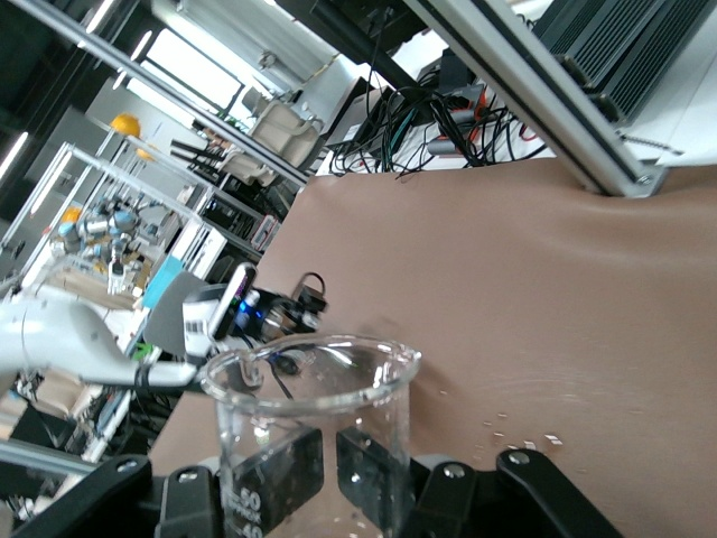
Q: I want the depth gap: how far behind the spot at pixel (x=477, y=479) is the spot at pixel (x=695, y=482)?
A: 189 mm
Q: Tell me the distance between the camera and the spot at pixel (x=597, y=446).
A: 356 mm
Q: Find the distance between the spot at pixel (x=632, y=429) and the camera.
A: 342 mm
